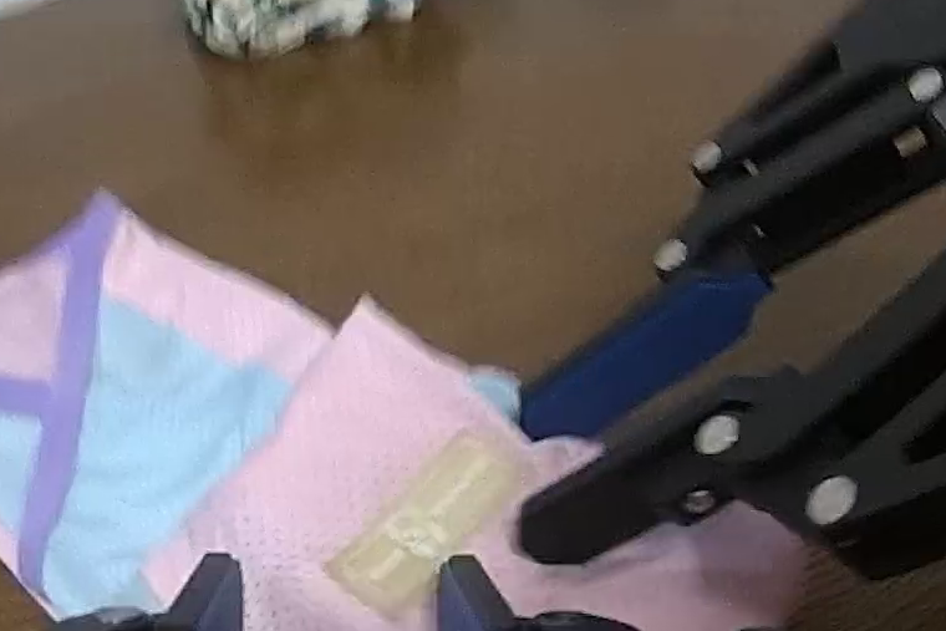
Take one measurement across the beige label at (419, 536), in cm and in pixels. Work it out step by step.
Physical span: about 4.3 cm
Opposite edges: (358, 599), (506, 449)
Apparent span = sqrt((506 - 358)^2 + (599 - 449)^2) = 211 px
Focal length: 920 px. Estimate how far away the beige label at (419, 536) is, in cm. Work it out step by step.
Depth = focal length * physical span / apparent span = 920 * 4.3 / 211 = 18.7 cm
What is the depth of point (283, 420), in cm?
20.7
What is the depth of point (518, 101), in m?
0.383
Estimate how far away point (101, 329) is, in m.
0.294
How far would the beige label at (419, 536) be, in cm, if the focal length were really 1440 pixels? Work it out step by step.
Depth = focal length * physical span / apparent span = 1440 * 4.3 / 211 = 29.3 cm
